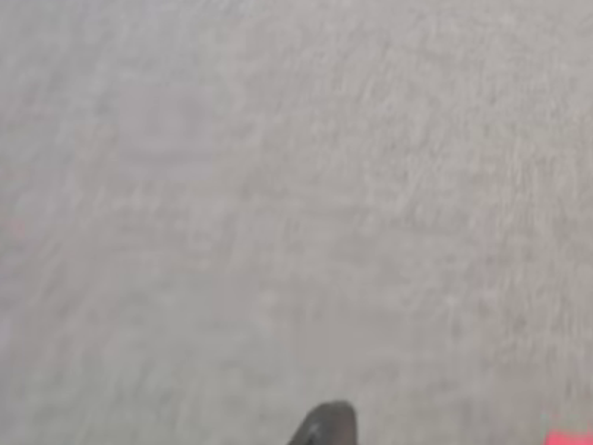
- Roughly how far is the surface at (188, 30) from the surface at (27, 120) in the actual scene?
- I get 5.2 centimeters.
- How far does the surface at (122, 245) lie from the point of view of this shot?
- Approximately 18.0 centimeters.
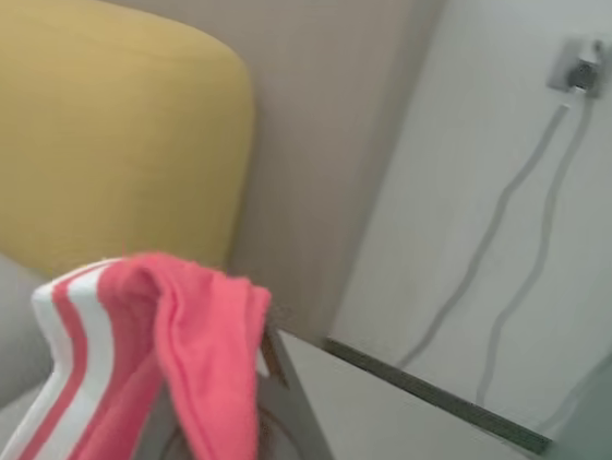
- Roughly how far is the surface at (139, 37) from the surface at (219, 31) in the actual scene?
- I get 21.5 centimeters.
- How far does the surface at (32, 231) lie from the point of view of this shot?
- Approximately 73.0 centimeters.
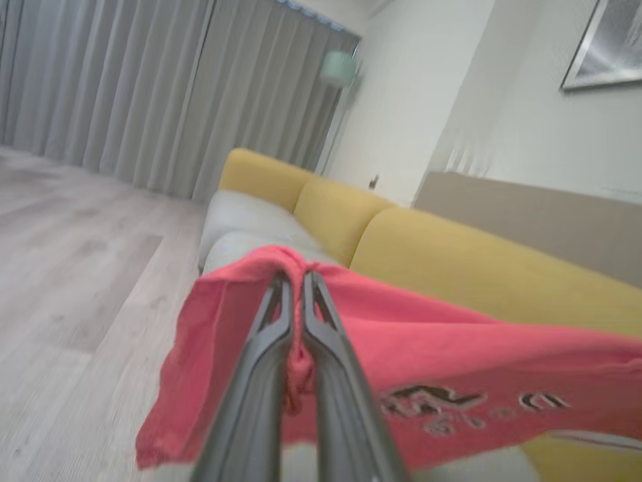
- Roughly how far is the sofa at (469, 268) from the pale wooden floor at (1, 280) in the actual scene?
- I get 146.8 centimeters.
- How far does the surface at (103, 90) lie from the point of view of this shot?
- Approximately 279.6 centimeters.
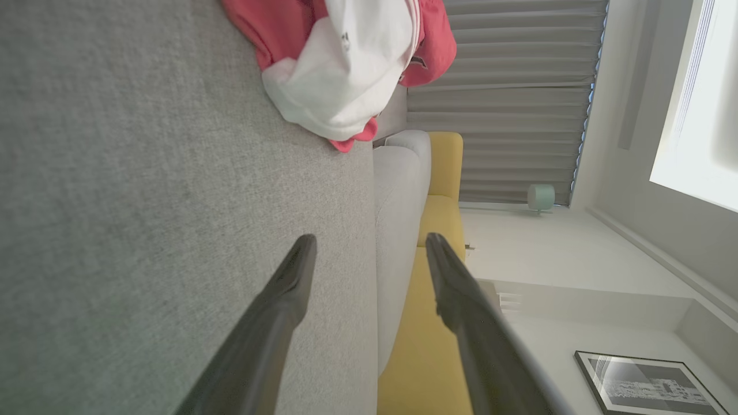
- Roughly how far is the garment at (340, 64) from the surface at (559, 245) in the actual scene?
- I get 296.9 centimeters.
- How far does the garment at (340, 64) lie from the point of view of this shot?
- Approximately 12.3 centimeters.
